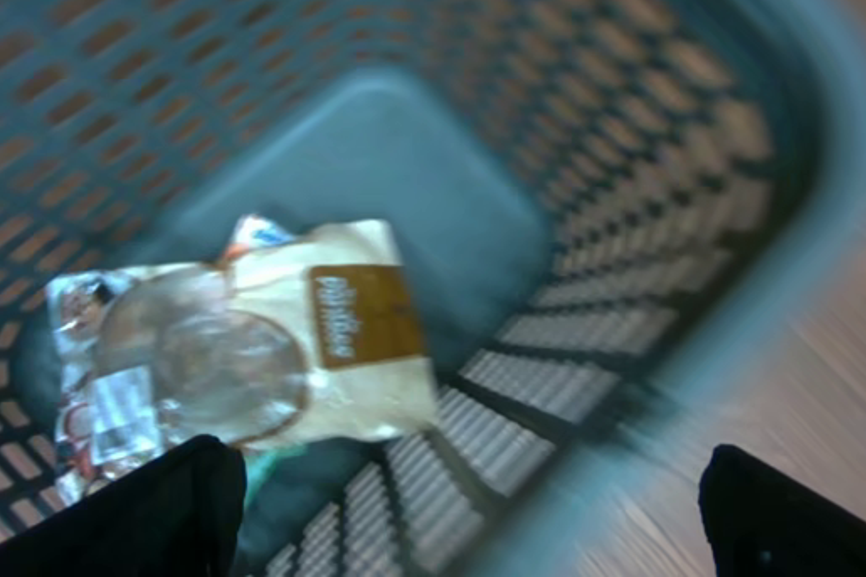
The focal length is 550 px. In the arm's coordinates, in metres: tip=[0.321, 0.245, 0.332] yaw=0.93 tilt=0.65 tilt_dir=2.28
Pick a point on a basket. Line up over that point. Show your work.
Basket: pixel (604, 132)
Where the gripper would land: (397, 402)
Gap right in the picture ~ 0.111 m
Gap up in the picture ~ 0.155 m
Picture right, in the arm's axes = (cos(yaw), sin(yaw)) = (cos(0.93), sin(0.93)) = (0.598, 0.802)
Picture up, in the arm's axes = (-sin(yaw), cos(yaw)) = (-0.802, 0.598)
Move = gap right * picture right + gap up * picture up = 0.111 * (0.598, 0.802) + 0.155 * (-0.802, 0.598) = (-0.058, 0.182) m
Goal = tip + move = (0.321, 0.245) + (-0.058, 0.182) = (0.263, 0.427) m
Distance to move = sqrt((-0.058)**2 + 0.182**2) = 0.191 m
Lined up before the move (within 0.02 m)? 0.191 >= 0.02, so no
